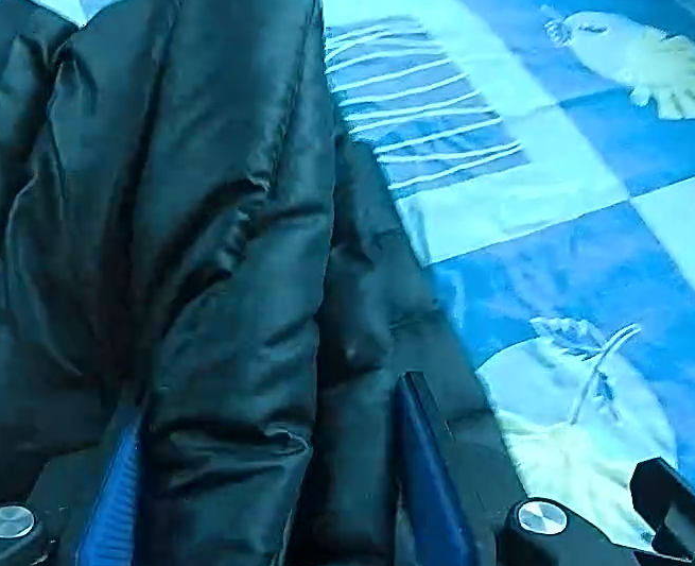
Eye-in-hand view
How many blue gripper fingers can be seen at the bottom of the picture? Two blue fingers.
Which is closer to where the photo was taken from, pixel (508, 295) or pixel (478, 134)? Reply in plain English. Pixel (508, 295), I think.
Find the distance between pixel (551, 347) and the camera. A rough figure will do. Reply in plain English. Roughly 0.29 m.
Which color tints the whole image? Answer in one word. Blue
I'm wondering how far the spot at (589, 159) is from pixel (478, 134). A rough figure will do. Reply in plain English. approx 0.07 m
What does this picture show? A gripper is positioned around part of a shiny black padded garment lying on a checked cloth printed with fruit and other designs.
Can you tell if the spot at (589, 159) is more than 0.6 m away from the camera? no
